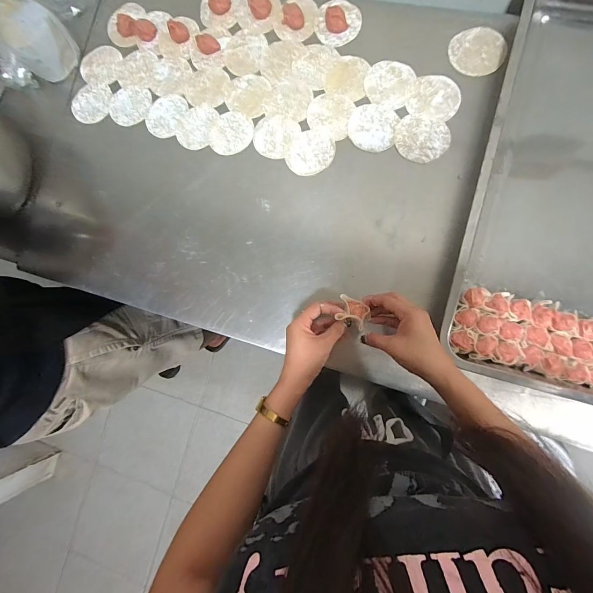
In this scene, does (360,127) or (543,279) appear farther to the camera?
(360,127)

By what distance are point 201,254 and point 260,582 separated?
0.457 meters

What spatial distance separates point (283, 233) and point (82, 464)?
1.440 metres

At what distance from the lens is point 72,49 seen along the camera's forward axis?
56.6 centimetres

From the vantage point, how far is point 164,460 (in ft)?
4.138

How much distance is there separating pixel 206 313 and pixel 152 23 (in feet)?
1.761

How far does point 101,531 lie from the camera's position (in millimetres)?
1306

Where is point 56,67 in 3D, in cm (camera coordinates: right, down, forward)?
(-43.3, -41.2, 55.6)

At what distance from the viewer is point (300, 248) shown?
1.653ft

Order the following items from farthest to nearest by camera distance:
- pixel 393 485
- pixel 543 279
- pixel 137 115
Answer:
pixel 137 115
pixel 543 279
pixel 393 485

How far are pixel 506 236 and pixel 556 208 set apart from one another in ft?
0.271

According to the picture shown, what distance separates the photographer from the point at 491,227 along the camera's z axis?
45.1 centimetres

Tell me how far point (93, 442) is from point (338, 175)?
1.461 metres

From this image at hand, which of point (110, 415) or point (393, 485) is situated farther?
point (110, 415)

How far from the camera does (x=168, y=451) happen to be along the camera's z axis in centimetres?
127.0

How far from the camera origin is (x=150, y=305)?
1.752ft

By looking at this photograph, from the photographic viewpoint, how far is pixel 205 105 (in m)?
0.541

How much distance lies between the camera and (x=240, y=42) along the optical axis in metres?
0.540

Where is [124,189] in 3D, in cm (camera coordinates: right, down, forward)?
(-31.3, -19.4, 56.1)

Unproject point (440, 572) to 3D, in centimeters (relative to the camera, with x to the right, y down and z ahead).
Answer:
(7.2, 13.8, 15.4)

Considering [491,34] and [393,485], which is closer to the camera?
[393,485]

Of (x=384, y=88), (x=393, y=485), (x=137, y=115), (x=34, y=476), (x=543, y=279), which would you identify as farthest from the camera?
(x=34, y=476)

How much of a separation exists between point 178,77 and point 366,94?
0.334 meters
